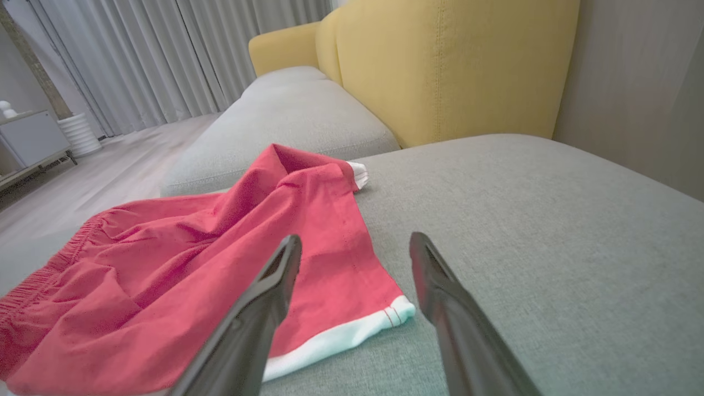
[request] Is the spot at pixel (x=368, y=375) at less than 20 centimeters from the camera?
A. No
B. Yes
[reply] B
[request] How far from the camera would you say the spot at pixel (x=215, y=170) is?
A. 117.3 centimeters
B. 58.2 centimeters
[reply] B
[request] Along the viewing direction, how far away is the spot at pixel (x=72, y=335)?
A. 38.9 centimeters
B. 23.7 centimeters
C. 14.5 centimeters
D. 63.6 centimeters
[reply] C
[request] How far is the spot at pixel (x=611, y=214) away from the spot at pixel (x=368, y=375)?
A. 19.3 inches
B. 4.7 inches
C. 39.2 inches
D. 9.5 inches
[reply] D
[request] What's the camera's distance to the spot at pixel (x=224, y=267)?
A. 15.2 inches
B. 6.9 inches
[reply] B
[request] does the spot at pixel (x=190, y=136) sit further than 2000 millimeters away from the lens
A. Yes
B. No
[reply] A
